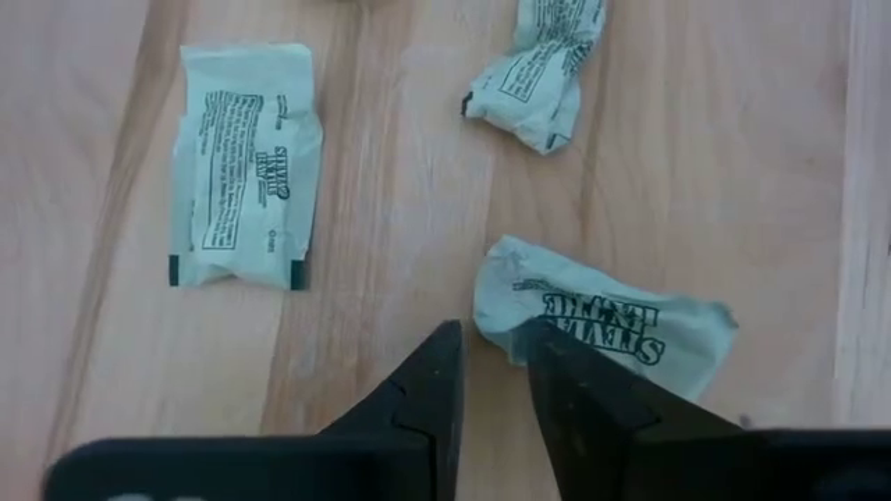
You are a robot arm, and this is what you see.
the white Stevia packet near x=524, y=96 lateral offset from jaws = 0.7 centimetres right
Cam view up-or-down from the gripper axis for the white Stevia packet near x=524, y=96 = Up
TCP to the white Stevia packet near x=524, y=96 along tool axis = 1.4 centimetres
